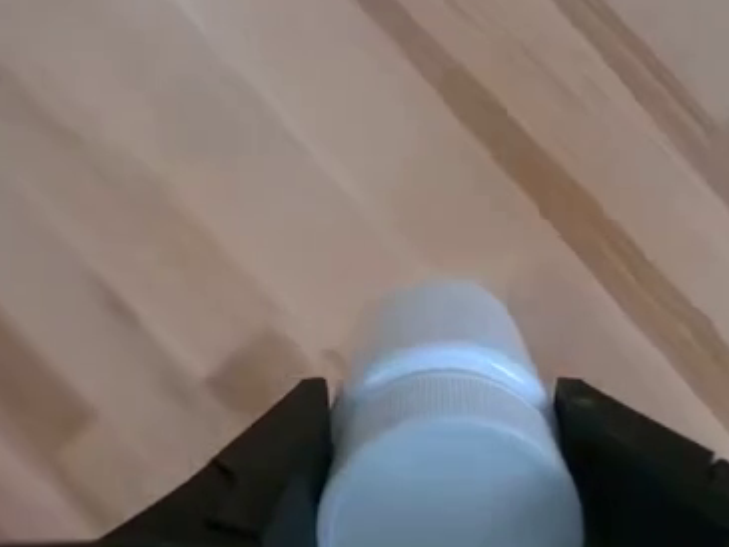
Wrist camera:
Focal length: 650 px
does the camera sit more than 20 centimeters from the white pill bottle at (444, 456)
no

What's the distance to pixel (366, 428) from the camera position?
roughly 8.3 centimeters

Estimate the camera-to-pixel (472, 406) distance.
roughly 8.1 centimeters

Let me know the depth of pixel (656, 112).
roughly 19.4 centimeters

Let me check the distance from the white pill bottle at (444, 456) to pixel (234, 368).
roughly 17.3 centimeters

